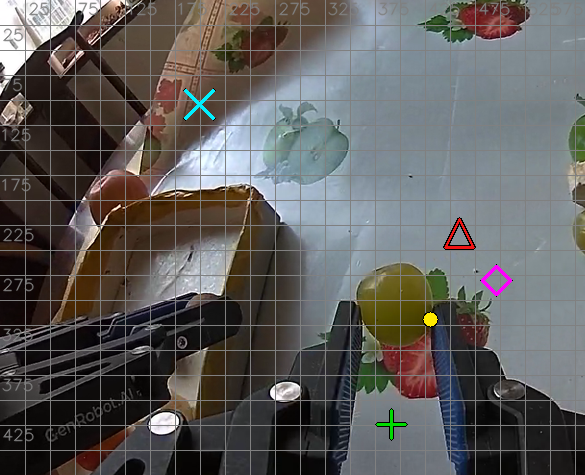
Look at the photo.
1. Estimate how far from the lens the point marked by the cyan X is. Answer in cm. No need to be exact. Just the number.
45
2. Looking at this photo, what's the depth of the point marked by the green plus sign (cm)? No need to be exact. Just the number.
19
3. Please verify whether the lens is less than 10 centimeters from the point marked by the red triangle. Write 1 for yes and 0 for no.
0
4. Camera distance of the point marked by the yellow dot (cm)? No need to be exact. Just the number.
11
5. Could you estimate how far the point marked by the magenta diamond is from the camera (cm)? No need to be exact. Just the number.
20
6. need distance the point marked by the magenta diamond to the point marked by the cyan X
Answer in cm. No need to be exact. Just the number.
38
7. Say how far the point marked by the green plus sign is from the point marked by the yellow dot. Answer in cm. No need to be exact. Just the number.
11
